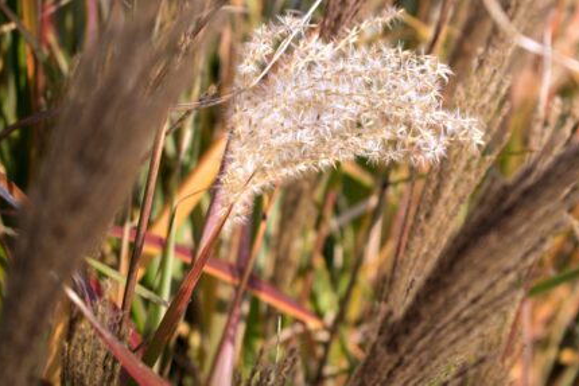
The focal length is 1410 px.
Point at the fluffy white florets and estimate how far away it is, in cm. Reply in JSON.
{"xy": [331, 108], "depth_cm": 78.7}
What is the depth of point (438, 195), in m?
0.923
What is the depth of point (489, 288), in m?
0.718
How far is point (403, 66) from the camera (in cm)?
79.9
